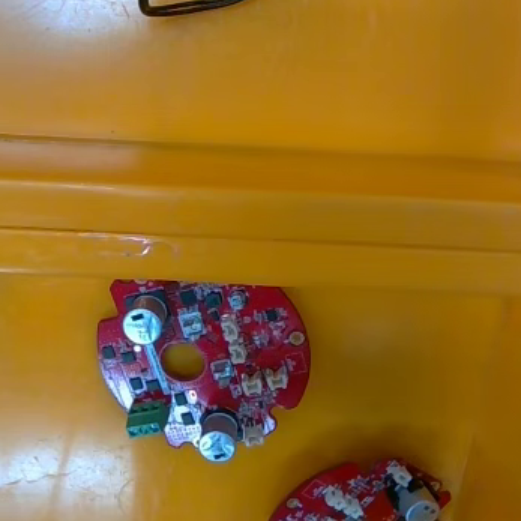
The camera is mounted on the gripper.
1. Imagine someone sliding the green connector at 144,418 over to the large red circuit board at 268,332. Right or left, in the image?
Right.
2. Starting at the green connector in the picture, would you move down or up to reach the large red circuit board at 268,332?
Up.
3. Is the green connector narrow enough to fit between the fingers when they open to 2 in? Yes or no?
Yes.
